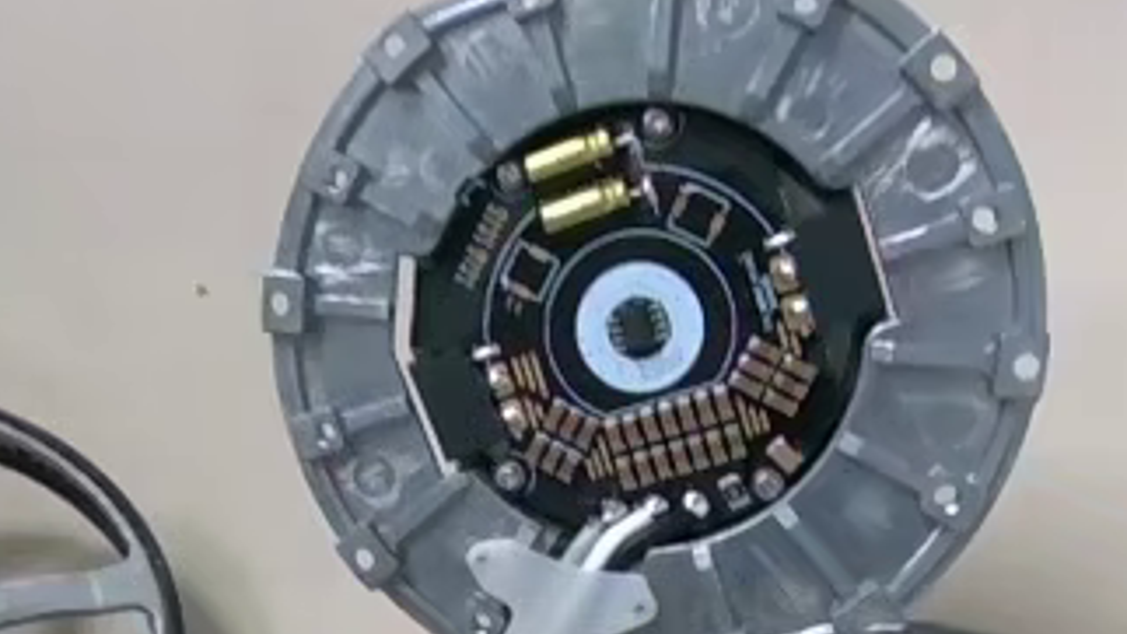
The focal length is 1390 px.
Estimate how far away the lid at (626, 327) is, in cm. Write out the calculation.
Actual span ≈ 9.1 cm
Edges: (298, 454), (1020, 176)
Span in pixels = √((1020 − 298)² + (454 − 176)²) = 774 px
Distance = focal length × actual span ÷ span in pixels = 1390 × 9.1 ÷ 774 = 16.3 cm
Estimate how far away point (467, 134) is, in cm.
16.4
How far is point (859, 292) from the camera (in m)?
0.16
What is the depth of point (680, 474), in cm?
17.2
